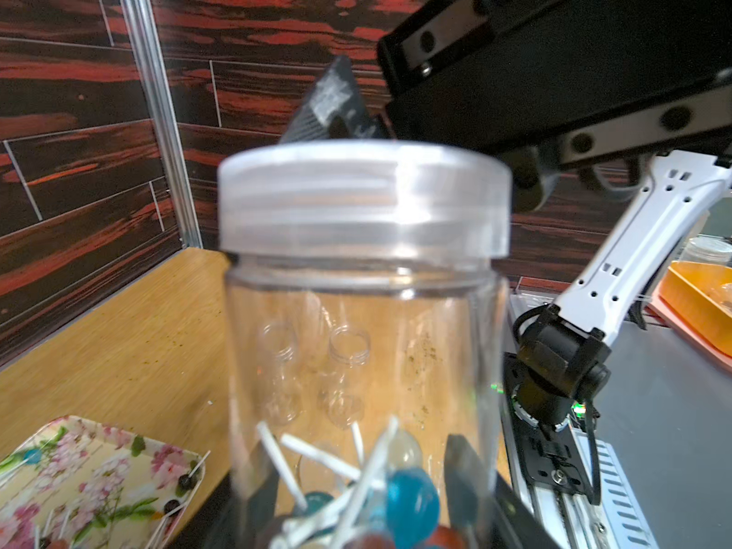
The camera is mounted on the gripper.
What's the z-distance of the surface at (280, 495) from the camera?
Options: 4.4 inches | 2.3 inches | 1.3 inches | 0.7 inches
-> 2.3 inches
Find the distance between the surface at (112, 369) and the camera.
Options: 29.2 inches | 16.9 inches
-> 16.9 inches
depth of the surface at (5, 442)
Options: 13.2 inches | 19.0 inches | 9.2 inches | 6.4 inches
-> 13.2 inches
